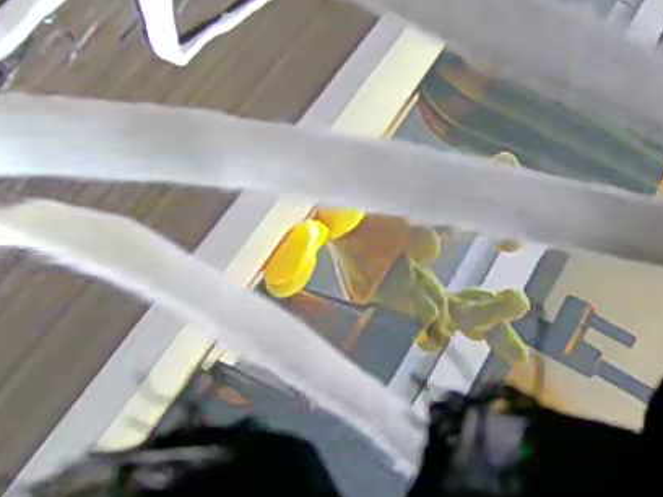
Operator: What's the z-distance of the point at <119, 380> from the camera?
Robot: 19.9 in
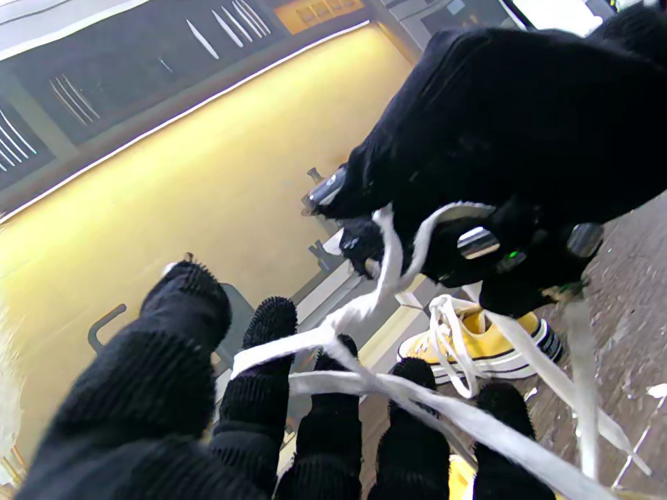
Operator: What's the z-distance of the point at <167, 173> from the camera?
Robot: 22.3 in
